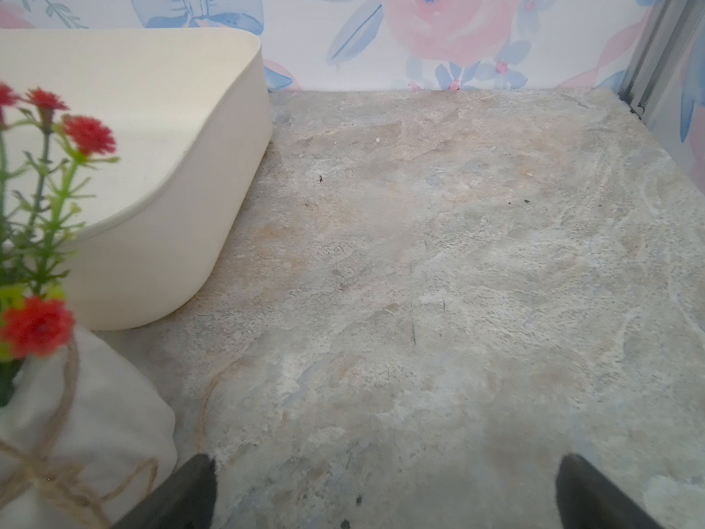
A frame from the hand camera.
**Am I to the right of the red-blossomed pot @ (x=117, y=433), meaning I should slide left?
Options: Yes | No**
Yes

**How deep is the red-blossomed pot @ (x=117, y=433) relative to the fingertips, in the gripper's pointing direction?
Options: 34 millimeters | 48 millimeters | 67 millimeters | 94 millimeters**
34 millimeters

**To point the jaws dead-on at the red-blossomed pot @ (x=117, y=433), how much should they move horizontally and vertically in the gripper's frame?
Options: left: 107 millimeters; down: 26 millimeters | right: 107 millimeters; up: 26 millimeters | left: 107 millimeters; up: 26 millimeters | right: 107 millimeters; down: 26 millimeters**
left: 107 millimeters; down: 26 millimeters

